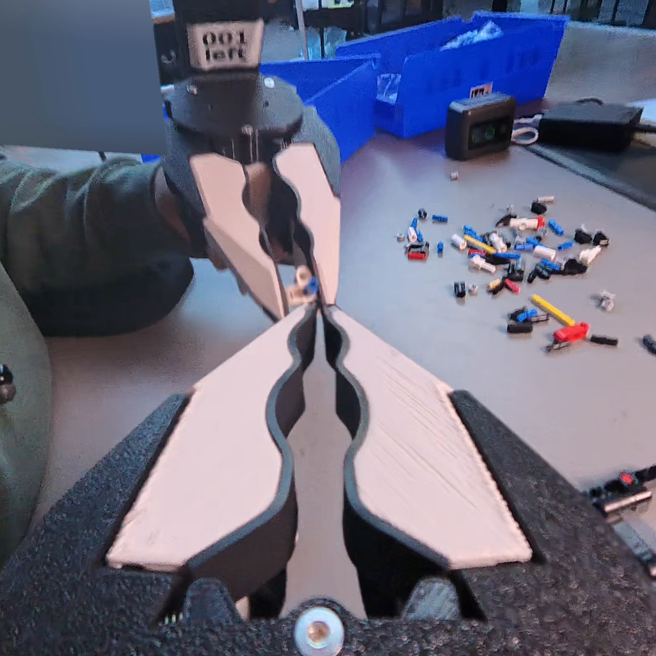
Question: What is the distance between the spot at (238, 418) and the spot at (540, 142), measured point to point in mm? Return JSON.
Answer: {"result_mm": 634}

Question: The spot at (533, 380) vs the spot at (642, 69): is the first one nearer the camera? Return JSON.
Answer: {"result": true}

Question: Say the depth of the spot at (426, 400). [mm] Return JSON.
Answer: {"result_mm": 94}

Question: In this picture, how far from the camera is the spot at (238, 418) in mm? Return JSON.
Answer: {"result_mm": 88}

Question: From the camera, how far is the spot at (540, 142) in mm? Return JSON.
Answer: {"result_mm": 588}

